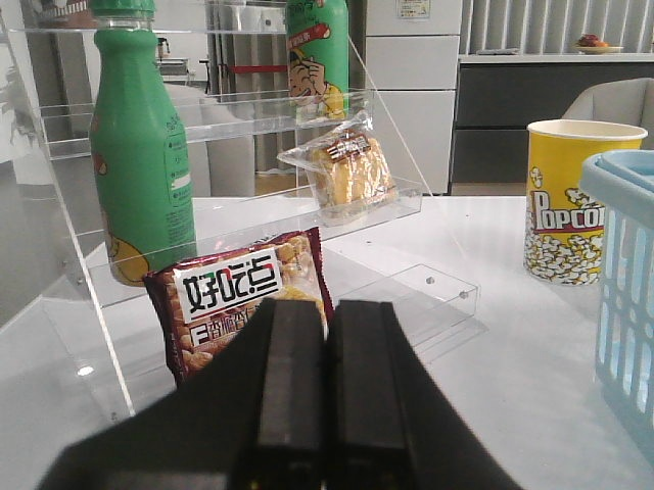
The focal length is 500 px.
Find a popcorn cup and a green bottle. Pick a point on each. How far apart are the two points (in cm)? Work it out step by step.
Popcorn cup: pixel (571, 199), depth ≈ 54.9 cm
Green bottle: pixel (141, 152), depth ≈ 34.4 cm
Difference across the image ≈ 39.3 cm
Depth difference = 54.9 - 34.4 = 20.5 cm
Straight-line distance = sqrt(difference across the image^2 + depth difference^2) = sqrt(39.3^2 + 20.5^2) = 44.3 cm
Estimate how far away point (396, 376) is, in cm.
8.6
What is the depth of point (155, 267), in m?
0.368
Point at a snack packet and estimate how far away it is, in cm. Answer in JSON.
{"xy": [239, 302], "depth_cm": 36.3}
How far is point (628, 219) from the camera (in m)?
0.327
